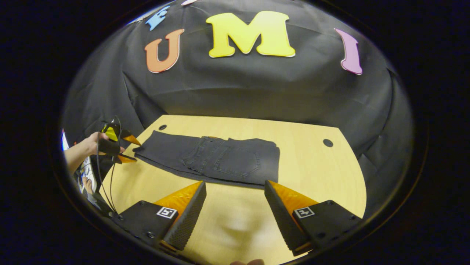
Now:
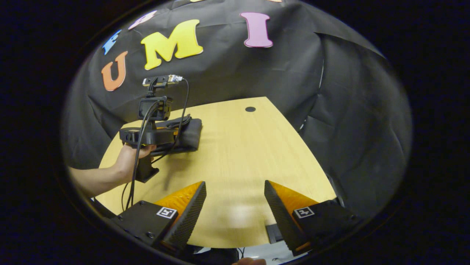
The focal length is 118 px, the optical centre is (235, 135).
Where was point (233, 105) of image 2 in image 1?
[308, 131]
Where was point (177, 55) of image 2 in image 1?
[259, 49]
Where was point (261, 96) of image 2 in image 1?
[334, 127]
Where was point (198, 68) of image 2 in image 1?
[284, 75]
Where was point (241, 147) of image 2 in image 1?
[323, 194]
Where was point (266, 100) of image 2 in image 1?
[340, 133]
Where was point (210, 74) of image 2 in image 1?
[295, 87]
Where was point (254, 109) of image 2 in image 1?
[331, 143]
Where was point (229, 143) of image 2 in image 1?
[313, 187]
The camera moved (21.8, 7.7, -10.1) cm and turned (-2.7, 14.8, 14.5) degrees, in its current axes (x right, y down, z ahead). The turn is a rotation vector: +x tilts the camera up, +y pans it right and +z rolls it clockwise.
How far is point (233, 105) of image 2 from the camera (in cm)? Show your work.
Same point in image 1: (308, 131)
Lens distortion: too large to triangulate
Depth ~ 65.8 cm
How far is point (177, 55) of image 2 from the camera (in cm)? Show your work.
Same point in image 1: (259, 49)
Lens distortion: too large to triangulate
Depth ~ 44.0 cm
